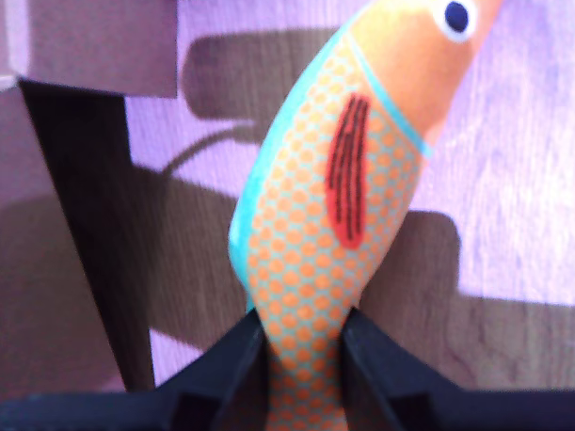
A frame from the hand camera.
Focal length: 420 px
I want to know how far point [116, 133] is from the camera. 0.184 m
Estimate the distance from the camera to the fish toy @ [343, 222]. 0.108 m
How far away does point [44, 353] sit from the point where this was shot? 0.128 m
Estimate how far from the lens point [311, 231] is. 0.107 m
